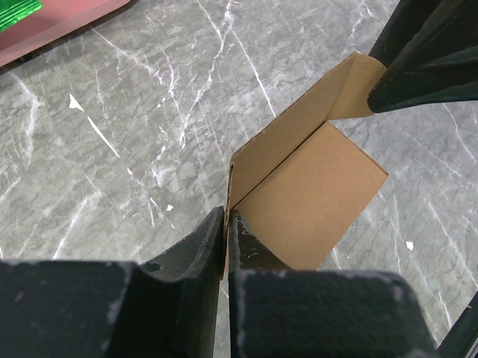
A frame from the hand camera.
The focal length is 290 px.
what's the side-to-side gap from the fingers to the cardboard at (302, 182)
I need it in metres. right 0.05 m
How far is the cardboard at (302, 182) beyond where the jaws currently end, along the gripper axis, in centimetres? around 4 cm
